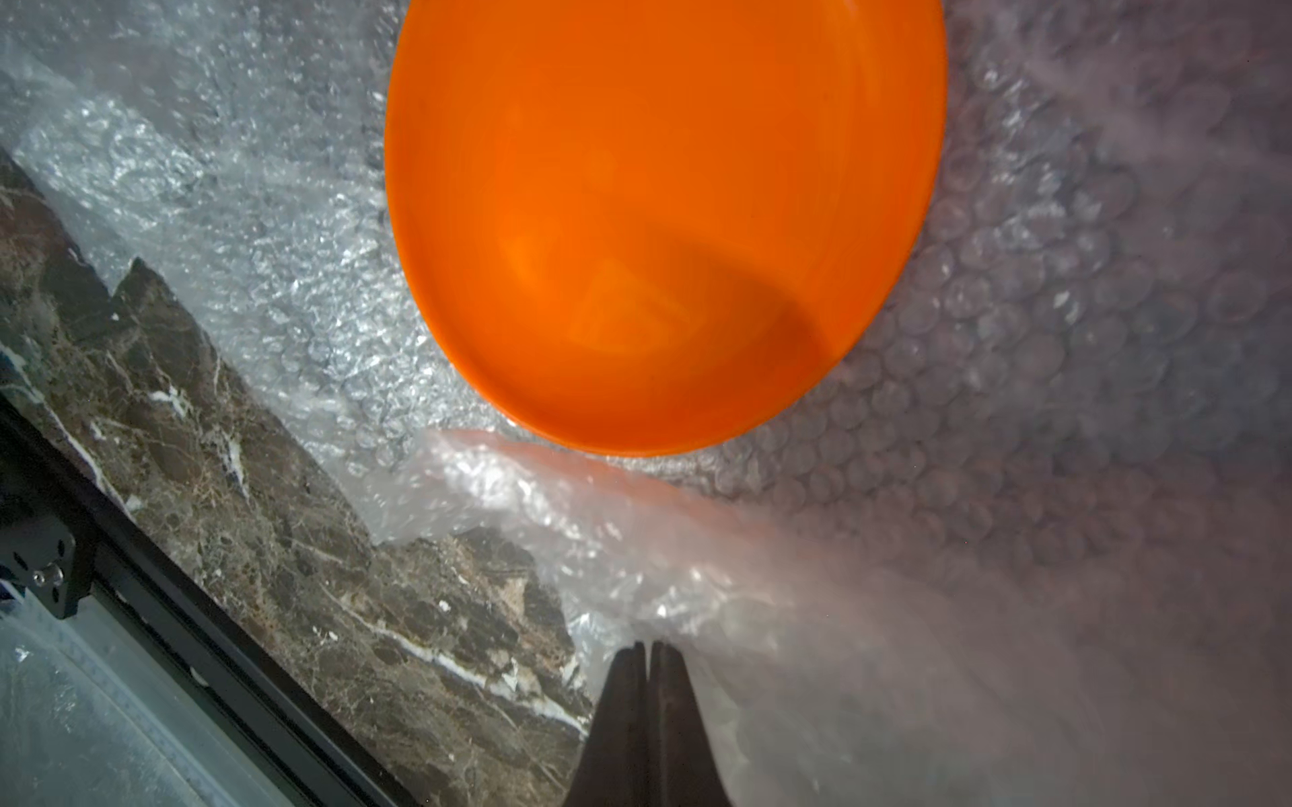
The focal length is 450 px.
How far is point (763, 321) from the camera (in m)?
0.122
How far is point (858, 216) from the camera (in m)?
0.110
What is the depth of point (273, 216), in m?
0.175
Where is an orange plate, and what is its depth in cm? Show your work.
Position in the image: (661, 172)
Endpoints: (393, 227), (918, 227)
Size in the image = 918 - 393 = 525 px
Real size ≈ 13.4 cm
Distance from the camera = focal length × real size / size in the image = 450 × 13.4 / 525 = 11.5 cm
